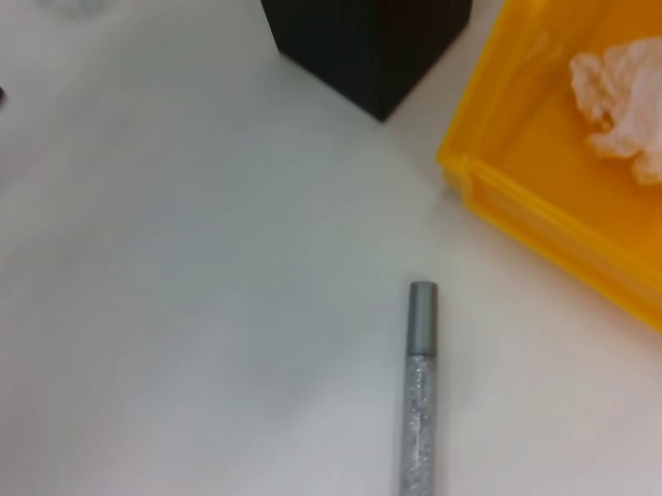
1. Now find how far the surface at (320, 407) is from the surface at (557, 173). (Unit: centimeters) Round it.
It comes to 15 centimeters.
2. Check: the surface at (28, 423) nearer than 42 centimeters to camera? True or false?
true
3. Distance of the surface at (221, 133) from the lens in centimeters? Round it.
It's roughly 32 centimeters from the lens.
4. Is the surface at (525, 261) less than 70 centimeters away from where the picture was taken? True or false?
true
